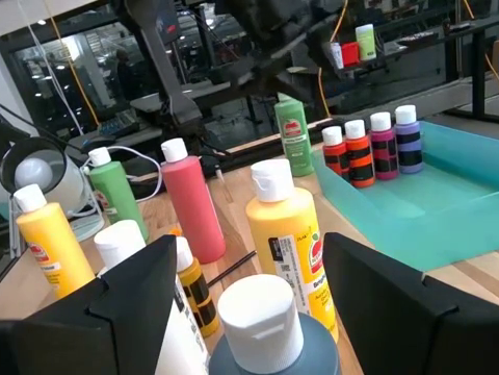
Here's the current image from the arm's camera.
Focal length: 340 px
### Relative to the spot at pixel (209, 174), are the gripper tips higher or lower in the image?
lower

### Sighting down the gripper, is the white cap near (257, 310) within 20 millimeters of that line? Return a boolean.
false

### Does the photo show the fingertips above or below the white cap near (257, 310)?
above

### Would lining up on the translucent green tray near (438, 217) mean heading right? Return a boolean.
true

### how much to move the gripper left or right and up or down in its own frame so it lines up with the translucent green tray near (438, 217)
177 millimeters right, 72 millimeters down

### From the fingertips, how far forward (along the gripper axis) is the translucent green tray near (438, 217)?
~171 millimeters

